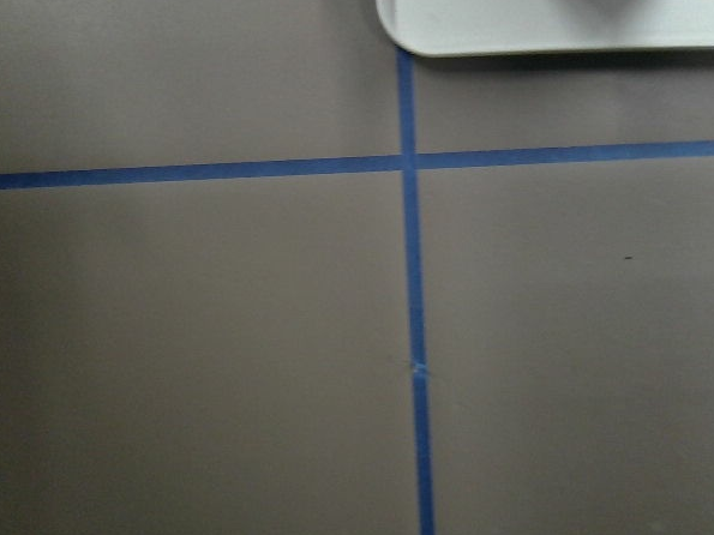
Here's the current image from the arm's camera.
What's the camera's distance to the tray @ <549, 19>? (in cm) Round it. 35
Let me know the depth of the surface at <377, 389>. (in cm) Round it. 37
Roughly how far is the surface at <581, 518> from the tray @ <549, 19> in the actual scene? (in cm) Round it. 32
